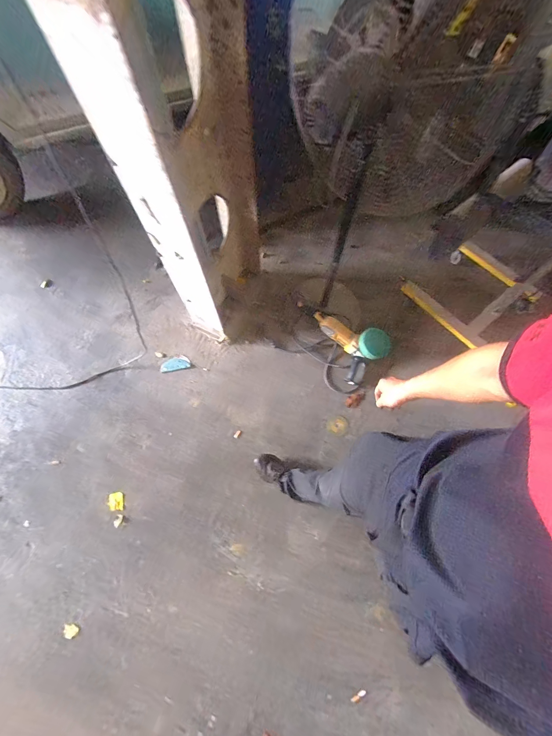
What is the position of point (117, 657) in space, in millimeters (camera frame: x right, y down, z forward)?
(-596, 1088, 1104)

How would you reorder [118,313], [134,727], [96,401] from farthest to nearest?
[118,313], [96,401], [134,727]

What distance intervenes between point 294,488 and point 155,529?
632mm

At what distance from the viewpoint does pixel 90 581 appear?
1209mm

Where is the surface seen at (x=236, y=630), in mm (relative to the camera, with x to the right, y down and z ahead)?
(-150, 1003, 1120)

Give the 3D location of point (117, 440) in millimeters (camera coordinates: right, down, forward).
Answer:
(-747, 341, 1386)

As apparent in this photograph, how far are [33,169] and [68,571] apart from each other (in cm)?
217.7

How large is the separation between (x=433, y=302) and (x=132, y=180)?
1457 millimetres

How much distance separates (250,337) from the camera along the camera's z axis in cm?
158.3

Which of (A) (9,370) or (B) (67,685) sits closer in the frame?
(B) (67,685)

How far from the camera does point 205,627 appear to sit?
3.726 feet

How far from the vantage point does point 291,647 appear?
3.621ft

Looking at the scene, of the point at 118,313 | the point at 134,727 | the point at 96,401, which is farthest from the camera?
the point at 118,313

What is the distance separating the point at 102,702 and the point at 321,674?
2.621 ft

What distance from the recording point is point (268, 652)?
1094 mm

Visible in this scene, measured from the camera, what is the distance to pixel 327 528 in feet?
4.141

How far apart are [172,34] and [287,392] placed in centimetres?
127.5

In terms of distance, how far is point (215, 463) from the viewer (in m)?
1.351

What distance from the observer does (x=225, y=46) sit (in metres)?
0.791

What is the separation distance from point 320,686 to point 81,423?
1447mm

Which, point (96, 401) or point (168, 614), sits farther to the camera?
point (96, 401)

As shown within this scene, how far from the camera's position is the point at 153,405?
145.8cm

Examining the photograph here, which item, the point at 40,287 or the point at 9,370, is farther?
the point at 40,287
